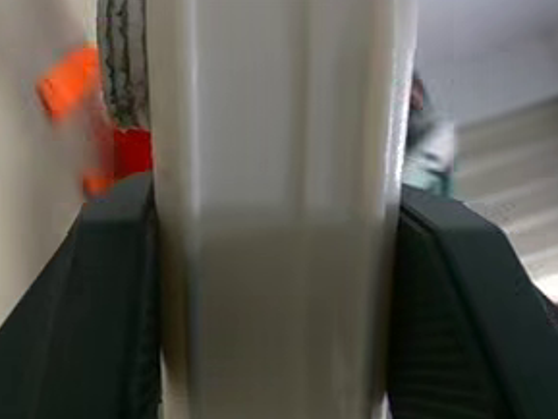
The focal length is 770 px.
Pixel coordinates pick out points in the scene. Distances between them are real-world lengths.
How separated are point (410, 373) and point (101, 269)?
0.112 feet

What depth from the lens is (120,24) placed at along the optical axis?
0.086 meters

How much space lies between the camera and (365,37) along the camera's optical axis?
0.077m

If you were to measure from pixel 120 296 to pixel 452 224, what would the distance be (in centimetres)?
3.5

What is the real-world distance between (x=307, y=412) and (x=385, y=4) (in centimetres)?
4.8

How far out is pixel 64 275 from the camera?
71mm

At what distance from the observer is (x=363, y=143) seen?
7.9 cm

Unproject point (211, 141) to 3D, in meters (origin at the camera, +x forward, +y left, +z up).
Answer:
(0.079, 0.007, 0.007)

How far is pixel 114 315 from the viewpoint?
67 millimetres

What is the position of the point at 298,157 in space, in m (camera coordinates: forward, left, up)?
(0.080, -0.002, 0.005)

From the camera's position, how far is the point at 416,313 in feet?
0.264

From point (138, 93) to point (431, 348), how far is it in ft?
0.138

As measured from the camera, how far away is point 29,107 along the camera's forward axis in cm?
36.0

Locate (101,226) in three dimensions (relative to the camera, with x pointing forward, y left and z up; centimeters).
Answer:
(7.8, 1.8, -0.2)

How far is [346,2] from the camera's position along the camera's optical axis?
7.7cm

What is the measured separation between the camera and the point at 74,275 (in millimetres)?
71

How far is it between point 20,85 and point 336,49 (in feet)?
1.005

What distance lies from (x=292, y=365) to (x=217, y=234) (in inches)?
0.73
